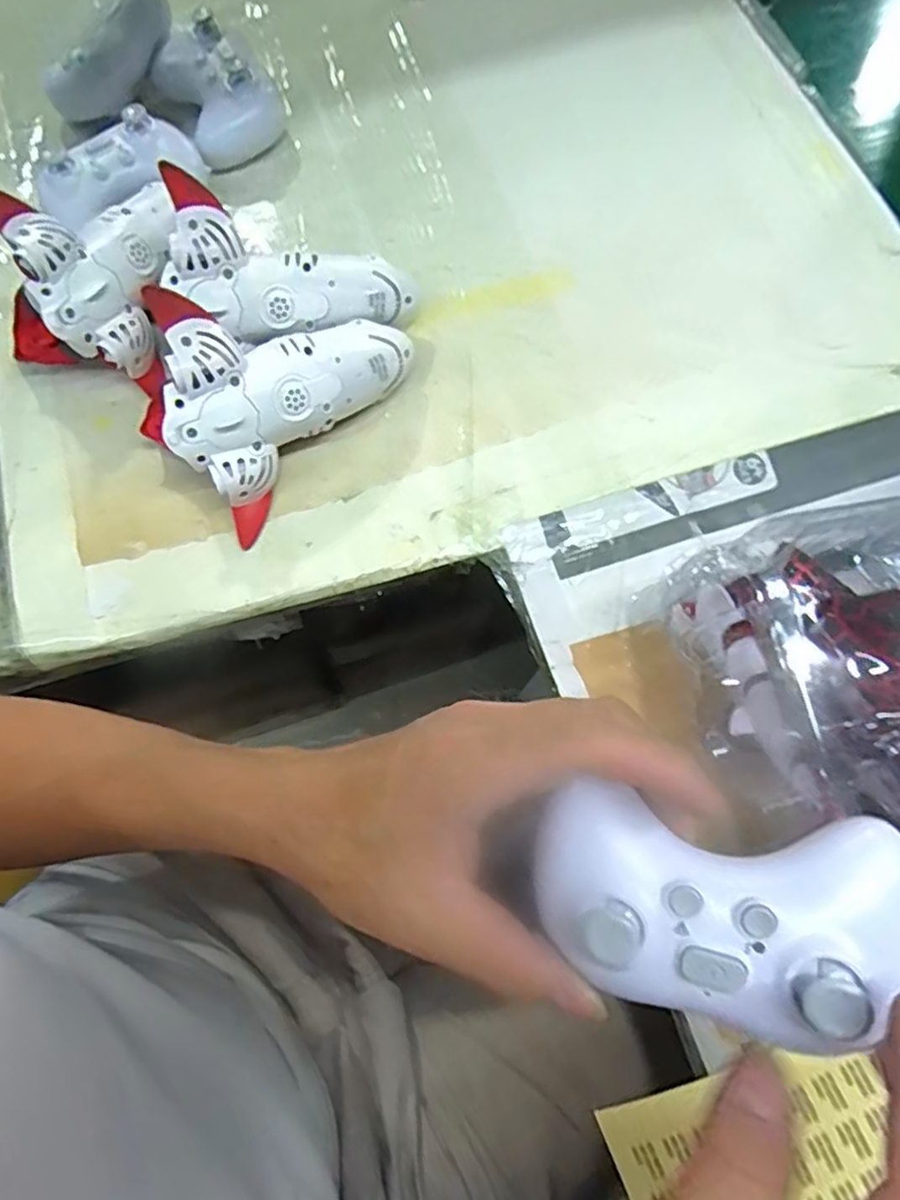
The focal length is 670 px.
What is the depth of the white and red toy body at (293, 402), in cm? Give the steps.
Edges: (137, 381), (402, 381)
Physical size ≈ 15.0 cm
Size in the image = 402 − 137 = 265 px
Depth = focal length × physical size / size in the image = 670 × 15.0 / 265 = 37.9 cm
